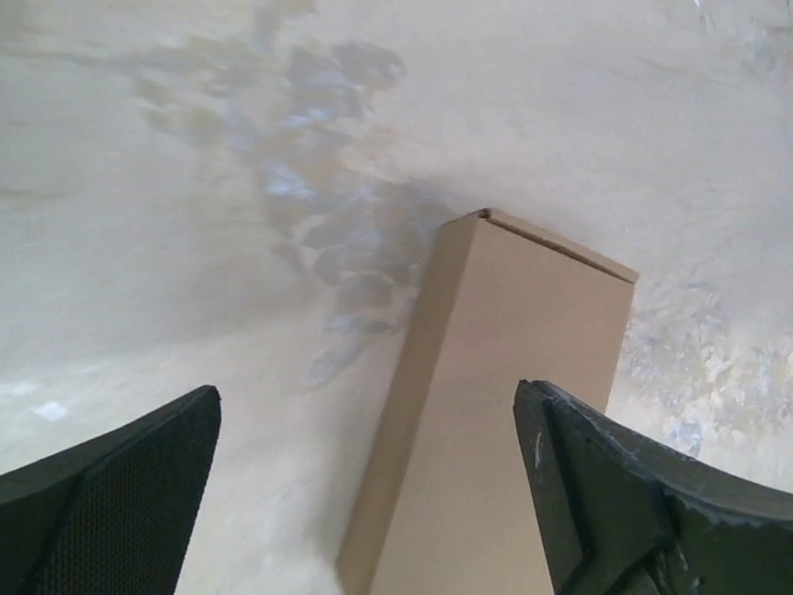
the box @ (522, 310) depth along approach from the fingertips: 0.073 m
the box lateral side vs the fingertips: Right
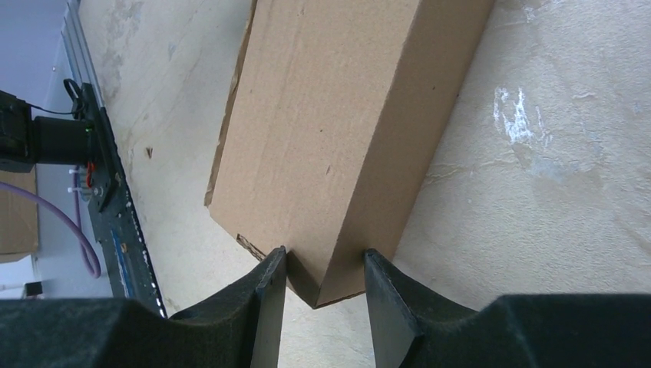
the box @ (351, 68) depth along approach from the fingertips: 0.040 m
